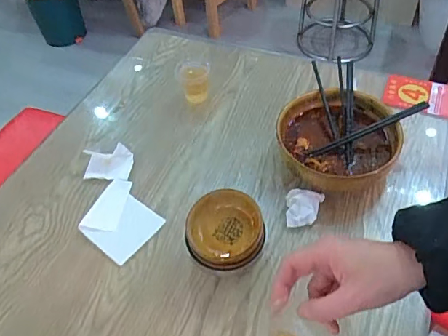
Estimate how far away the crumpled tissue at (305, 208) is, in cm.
67.7
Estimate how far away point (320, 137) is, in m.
0.706
